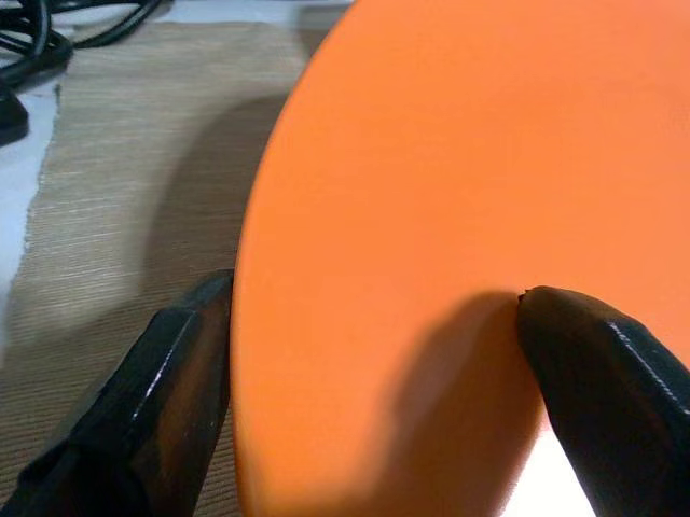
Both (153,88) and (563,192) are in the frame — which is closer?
(563,192)

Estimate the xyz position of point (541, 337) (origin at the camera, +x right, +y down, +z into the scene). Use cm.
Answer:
(3.9, 1.6, 8.8)

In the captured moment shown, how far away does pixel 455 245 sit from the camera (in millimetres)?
104

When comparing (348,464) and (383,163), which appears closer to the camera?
(348,464)

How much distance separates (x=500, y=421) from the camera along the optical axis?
0.301 ft

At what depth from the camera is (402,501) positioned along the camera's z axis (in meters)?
0.082

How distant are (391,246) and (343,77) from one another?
1.78 inches

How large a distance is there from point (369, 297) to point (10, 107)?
17.5cm

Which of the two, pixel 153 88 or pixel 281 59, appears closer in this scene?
pixel 153 88

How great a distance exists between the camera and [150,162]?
0.180 m

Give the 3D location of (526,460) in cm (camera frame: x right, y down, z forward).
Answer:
(3.6, 4.1, 8.9)

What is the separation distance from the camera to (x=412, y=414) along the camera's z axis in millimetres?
88

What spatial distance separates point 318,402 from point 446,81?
0.088m

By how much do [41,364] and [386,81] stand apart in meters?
0.119

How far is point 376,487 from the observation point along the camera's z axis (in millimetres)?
81

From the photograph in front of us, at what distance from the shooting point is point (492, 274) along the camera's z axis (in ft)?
0.341

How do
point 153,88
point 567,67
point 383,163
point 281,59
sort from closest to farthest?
point 383,163 < point 567,67 < point 153,88 < point 281,59

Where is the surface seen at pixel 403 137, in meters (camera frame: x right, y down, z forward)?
(0.013, -0.031, 0.109)

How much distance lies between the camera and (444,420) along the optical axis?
9.0 cm

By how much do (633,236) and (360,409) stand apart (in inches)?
3.43

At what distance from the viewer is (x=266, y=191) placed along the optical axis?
0.309ft

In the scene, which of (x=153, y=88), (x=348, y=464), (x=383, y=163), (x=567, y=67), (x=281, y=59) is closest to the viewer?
(x=348, y=464)

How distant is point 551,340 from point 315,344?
0.047 metres
